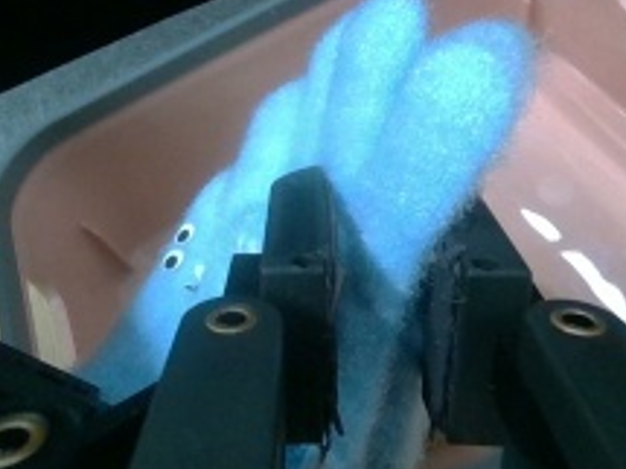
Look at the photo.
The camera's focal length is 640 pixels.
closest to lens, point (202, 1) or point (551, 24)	point (551, 24)
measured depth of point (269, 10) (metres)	0.255
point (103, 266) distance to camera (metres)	0.291
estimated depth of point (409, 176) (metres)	0.082
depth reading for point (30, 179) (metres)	0.252
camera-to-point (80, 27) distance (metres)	0.949
